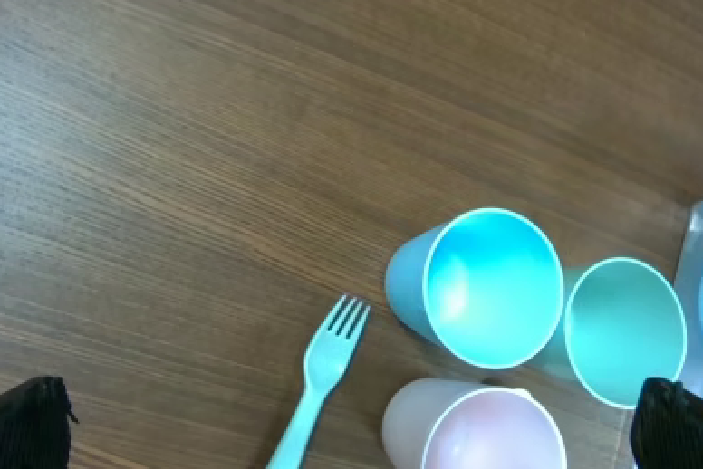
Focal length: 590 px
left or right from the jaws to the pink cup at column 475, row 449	right
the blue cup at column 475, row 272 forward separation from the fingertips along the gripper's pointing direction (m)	0.226
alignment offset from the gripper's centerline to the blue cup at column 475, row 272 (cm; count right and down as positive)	[7.2, 12.2]
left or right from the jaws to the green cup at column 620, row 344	right
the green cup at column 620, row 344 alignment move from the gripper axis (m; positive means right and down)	[0.151, 0.149]
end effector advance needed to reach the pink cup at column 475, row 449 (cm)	13.6
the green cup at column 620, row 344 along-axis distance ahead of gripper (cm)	19.2
